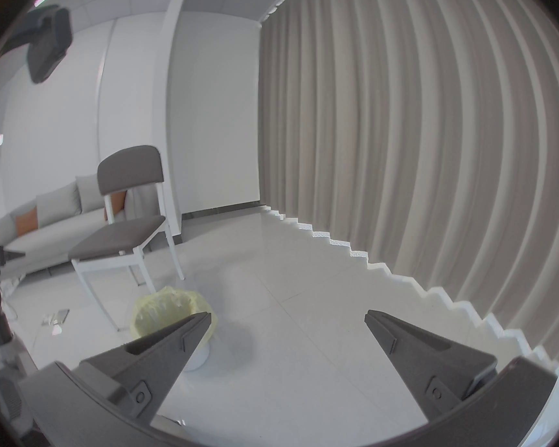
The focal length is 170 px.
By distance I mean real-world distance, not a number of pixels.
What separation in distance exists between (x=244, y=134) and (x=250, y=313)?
2171mm

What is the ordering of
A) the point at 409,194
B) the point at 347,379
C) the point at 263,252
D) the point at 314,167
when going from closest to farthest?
1. the point at 347,379
2. the point at 409,194
3. the point at 263,252
4. the point at 314,167

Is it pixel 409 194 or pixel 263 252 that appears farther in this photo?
pixel 263 252

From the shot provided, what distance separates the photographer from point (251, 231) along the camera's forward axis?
5.456 feet

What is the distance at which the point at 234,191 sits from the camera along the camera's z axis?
2.267 metres

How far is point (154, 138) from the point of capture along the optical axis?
1089 millimetres

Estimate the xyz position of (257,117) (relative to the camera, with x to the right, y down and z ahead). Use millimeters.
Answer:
(-309, -1475, 2122)

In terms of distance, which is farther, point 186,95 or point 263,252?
point 186,95

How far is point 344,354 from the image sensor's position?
1.640ft

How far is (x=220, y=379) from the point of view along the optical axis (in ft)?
1.403

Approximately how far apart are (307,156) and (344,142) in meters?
0.441

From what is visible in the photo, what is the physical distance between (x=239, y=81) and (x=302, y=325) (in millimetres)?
2725

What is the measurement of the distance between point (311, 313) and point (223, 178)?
6.451 ft

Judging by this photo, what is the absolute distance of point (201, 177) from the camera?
1997 mm

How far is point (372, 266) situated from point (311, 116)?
1.338 meters

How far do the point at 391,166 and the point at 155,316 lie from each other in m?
1.291

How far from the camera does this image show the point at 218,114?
1.866 m

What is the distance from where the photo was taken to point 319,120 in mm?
1204

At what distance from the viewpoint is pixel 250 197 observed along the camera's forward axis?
7.924 feet

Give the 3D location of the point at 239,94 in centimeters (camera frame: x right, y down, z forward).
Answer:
(-54.7, -173.4, 190.5)

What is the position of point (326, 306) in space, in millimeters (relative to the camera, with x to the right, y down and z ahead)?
(230, 404, 748)

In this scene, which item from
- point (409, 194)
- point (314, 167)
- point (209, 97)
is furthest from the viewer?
point (209, 97)
